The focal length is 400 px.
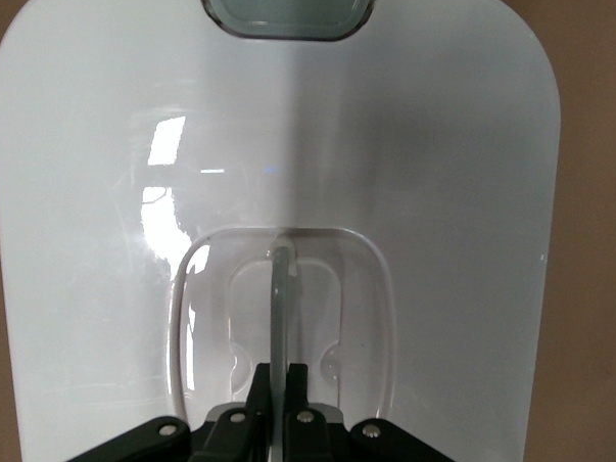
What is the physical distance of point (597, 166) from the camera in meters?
0.34

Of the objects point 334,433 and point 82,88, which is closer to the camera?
point 334,433

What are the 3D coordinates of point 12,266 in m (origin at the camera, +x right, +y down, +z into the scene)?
(-0.127, 0.015, 0.168)

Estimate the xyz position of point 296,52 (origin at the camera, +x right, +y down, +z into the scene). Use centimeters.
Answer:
(-0.5, -7.7, 17.3)

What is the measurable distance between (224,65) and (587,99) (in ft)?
1.02

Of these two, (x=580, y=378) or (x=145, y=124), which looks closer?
(x=145, y=124)

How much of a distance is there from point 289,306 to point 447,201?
0.09m

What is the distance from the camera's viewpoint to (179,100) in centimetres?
17.3

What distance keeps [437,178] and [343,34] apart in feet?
0.25

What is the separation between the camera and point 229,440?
0.10m

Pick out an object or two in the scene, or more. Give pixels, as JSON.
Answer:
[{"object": "clear handle", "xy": [280, 294]}]

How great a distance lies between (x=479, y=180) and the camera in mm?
190

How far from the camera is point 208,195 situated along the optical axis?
17.7 centimetres

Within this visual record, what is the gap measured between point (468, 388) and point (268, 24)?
0.640 feet

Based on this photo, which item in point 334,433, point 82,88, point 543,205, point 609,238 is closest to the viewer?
point 334,433

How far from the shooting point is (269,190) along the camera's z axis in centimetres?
17.8

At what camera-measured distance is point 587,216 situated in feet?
1.13

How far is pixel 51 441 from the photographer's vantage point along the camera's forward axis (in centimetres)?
17.4
